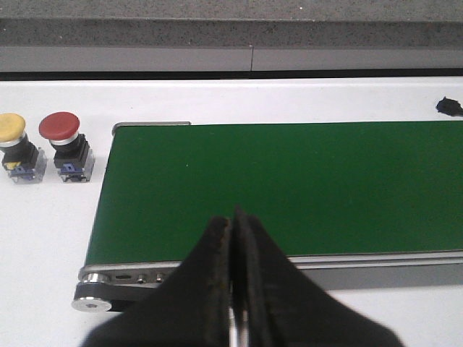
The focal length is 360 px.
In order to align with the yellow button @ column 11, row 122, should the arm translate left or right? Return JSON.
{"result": "left"}
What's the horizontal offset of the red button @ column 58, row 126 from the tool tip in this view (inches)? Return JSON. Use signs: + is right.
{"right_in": -6.5}
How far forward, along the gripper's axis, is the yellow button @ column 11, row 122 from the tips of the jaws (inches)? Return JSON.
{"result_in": 9.8}
